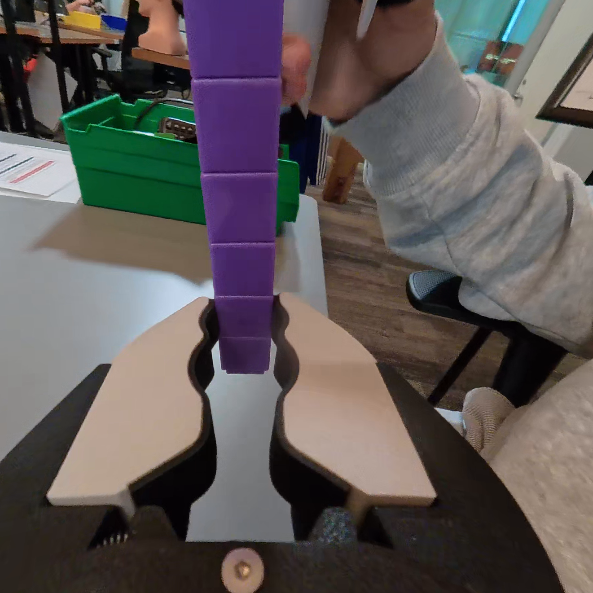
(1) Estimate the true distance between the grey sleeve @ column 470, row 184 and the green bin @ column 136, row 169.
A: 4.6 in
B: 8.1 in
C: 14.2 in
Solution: C
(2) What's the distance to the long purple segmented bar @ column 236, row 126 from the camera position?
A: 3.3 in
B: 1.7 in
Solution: A
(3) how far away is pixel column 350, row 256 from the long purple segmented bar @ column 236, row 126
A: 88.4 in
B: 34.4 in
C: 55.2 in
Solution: A
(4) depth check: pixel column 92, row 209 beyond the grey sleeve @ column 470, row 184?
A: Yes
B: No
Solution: A
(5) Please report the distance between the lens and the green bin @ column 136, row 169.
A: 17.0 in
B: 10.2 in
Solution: A
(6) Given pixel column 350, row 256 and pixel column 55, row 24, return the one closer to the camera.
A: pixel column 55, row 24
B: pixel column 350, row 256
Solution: A
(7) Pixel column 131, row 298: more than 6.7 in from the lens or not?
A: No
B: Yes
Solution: B
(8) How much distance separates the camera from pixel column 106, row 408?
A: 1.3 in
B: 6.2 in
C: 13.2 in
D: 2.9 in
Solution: D
